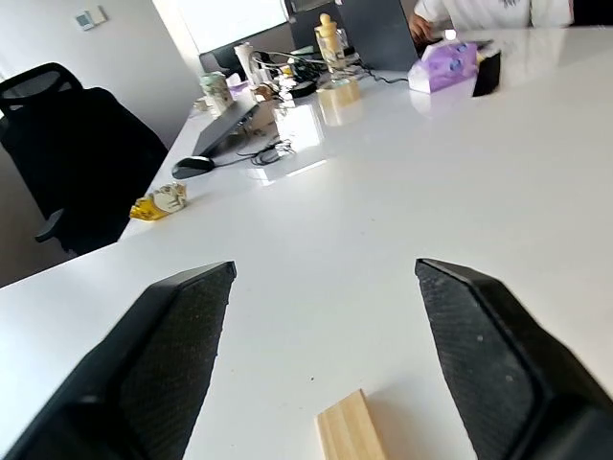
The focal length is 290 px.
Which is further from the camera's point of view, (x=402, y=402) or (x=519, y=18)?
(x=519, y=18)

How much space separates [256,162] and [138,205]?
240 mm

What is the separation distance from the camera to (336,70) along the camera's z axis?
1.054 metres

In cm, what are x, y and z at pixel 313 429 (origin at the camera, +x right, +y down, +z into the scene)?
(-0.1, 12.0, 19.3)

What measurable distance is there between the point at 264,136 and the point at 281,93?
0.386 metres

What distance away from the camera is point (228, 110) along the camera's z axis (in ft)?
2.831

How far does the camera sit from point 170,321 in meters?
0.062

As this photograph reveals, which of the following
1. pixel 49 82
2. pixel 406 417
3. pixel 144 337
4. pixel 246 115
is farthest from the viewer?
pixel 49 82

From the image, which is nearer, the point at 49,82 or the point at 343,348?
the point at 343,348

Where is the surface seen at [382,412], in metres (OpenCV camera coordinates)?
(0.044, 0.107, 0.190)

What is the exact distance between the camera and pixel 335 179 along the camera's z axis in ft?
1.515

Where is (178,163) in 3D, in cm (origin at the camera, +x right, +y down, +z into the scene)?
(-31.2, -19.5, 66.4)

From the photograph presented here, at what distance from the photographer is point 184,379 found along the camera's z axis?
0.219 ft

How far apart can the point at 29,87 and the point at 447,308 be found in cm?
149.0

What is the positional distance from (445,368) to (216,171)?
65.8 centimetres

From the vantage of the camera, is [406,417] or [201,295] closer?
[201,295]

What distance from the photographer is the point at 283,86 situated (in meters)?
1.044

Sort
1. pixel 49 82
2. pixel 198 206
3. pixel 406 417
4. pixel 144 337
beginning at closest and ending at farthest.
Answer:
pixel 144 337
pixel 406 417
pixel 198 206
pixel 49 82

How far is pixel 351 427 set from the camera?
0.552 feet

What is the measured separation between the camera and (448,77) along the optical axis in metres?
0.608

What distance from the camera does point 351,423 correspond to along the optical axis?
6.69 inches

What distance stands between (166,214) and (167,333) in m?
0.535

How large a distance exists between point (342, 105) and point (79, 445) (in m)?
0.812
